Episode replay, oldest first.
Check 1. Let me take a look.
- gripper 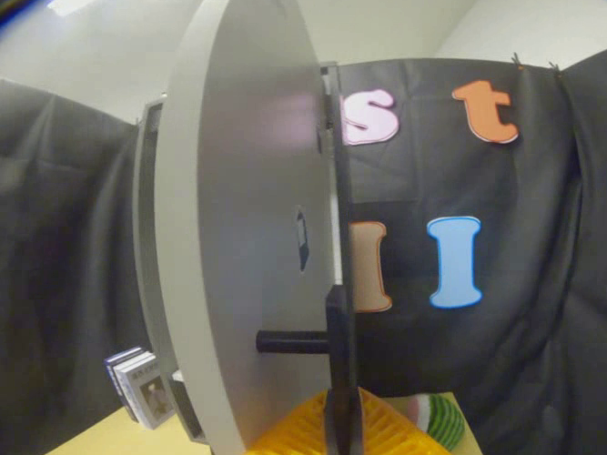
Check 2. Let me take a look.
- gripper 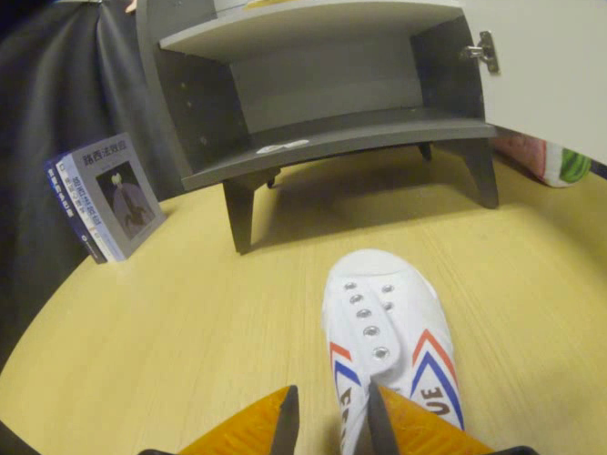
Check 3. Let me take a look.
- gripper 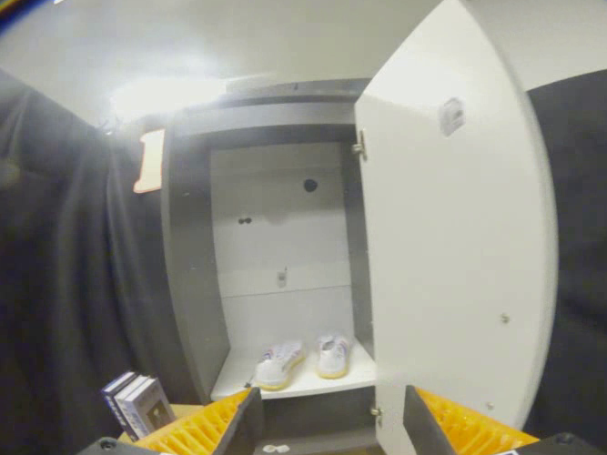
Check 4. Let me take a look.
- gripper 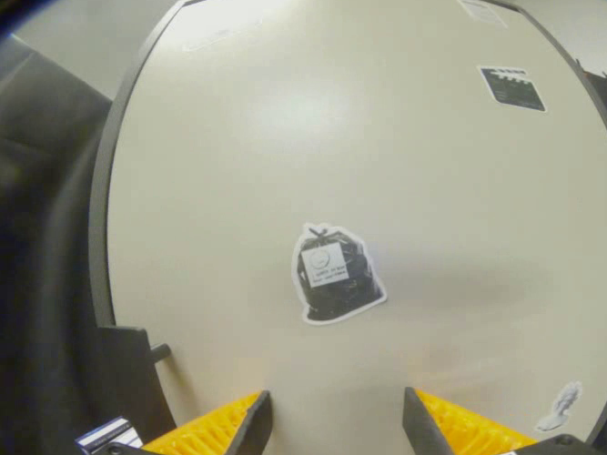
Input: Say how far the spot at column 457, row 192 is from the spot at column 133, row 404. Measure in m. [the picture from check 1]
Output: 0.514
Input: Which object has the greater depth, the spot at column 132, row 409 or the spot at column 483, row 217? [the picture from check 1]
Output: spot at column 483, row 217
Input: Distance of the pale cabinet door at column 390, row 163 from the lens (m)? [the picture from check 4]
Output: 0.147
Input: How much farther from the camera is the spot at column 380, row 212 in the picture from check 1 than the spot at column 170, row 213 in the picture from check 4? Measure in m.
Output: 0.266
